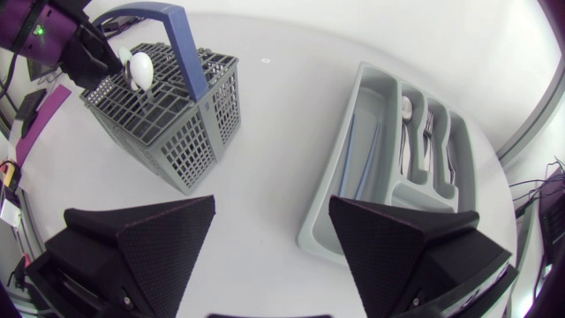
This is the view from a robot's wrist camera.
Input: Give me the depth of the point at [373, 113].
Output: Depth: 13.8 inches.
Input: Which is closer to where the photo was taken from, the drawer organizer at [364, 115] or the point at [123, 36]?
Output: The closer one is the drawer organizer at [364, 115].
Input: Please estimate how far the point at [373, 113] lies from the drawer organizer at [364, 115].
Output: My estimate is 1.0 inches.
Input: Distance of the point at [199, 119] from the lens?
Output: About 7.5 inches from the camera.
Input: How far off is the point at [366, 235] from the point at [262, 182]?
Output: Estimated: 8.0 inches.
Input: how far the point at [123, 36] from the point at [199, 119]
Output: About 33.9 inches apart.
Input: I'm trying to figure out if the point at [366, 235] or the point at [262, 182] is closer to the camera. Which?
Output: Should be the point at [366, 235].
